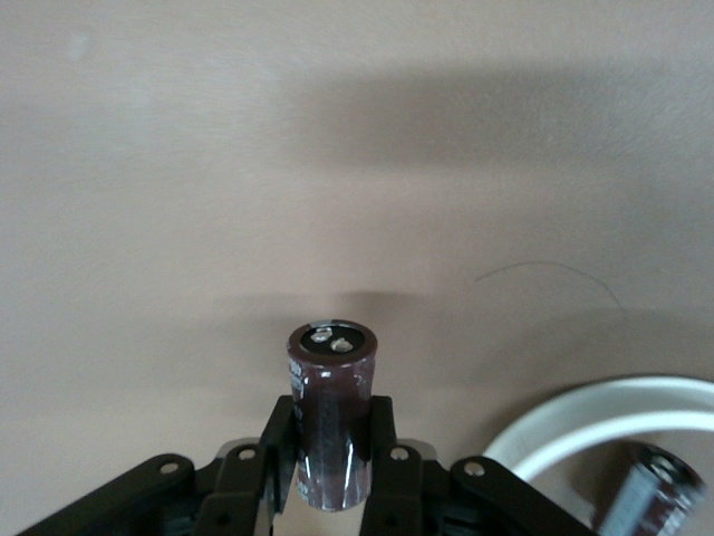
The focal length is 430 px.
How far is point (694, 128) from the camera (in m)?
0.154
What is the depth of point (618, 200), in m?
0.164
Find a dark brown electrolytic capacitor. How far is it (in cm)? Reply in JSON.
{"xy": [334, 374], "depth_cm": 13.1}
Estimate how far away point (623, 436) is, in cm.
20.0
